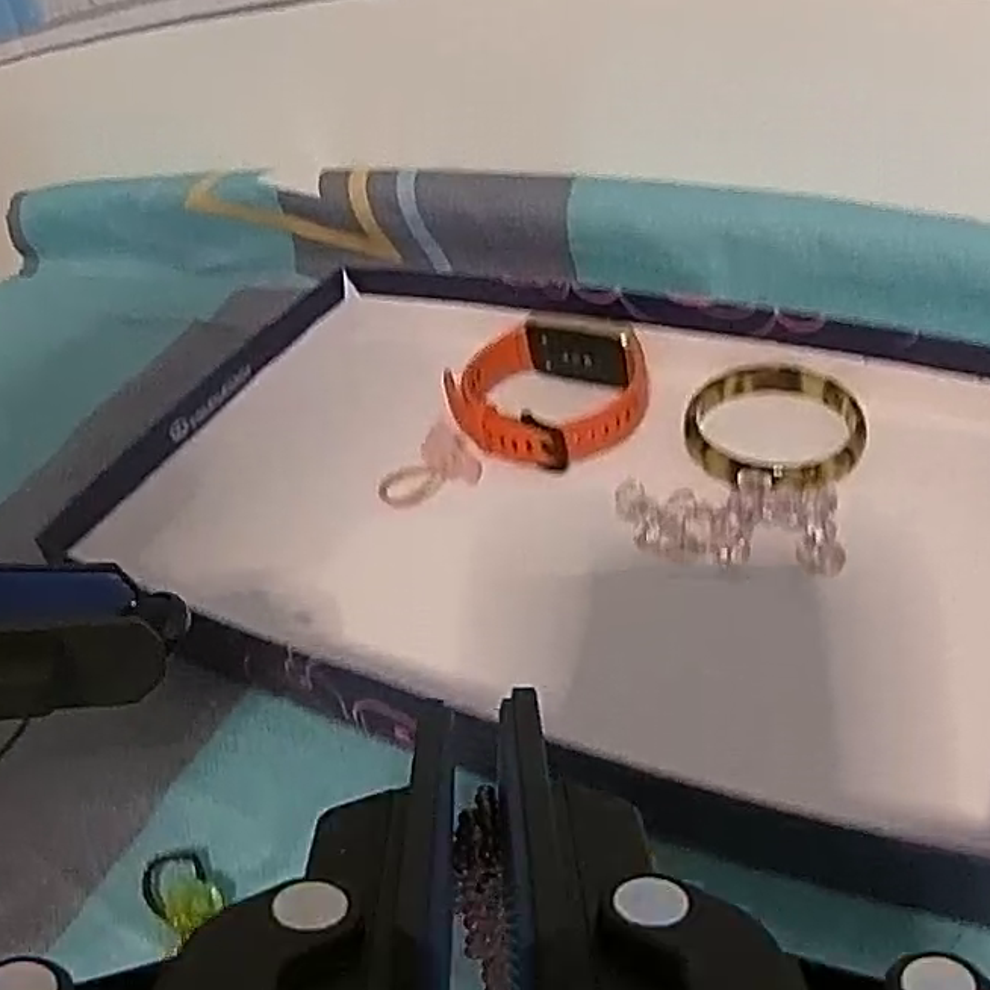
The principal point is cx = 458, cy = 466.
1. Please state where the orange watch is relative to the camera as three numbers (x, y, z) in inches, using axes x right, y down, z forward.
1.3, -2.2, 13.3
